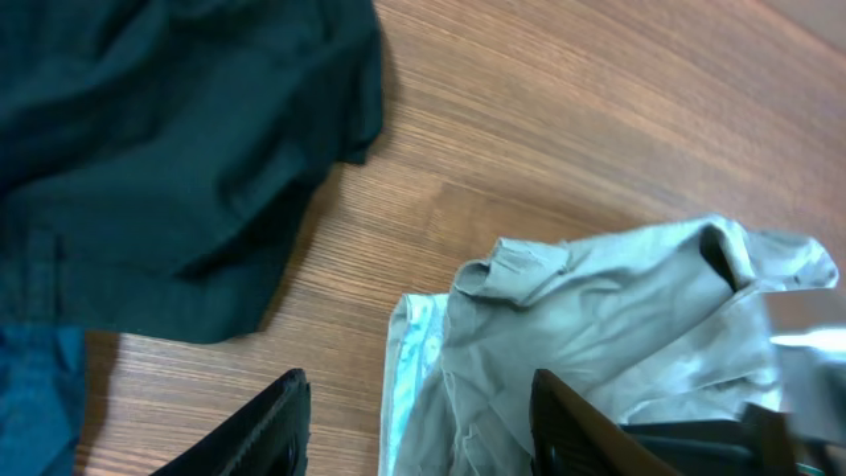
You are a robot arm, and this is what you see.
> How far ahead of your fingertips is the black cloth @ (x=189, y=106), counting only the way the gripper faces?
The black cloth @ (x=189, y=106): 14.1 cm.
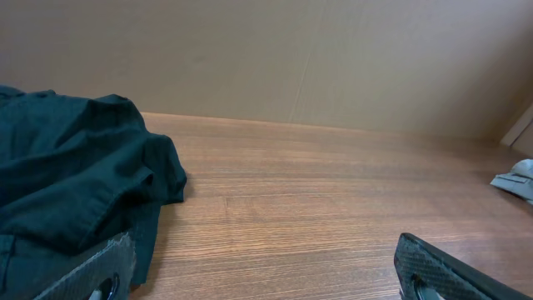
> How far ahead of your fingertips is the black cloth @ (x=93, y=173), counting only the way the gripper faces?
The black cloth @ (x=93, y=173): 14.1 cm.
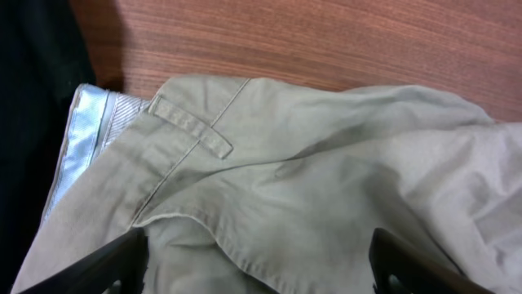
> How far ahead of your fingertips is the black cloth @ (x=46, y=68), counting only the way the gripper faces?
The black cloth @ (x=46, y=68): 7.2 cm.
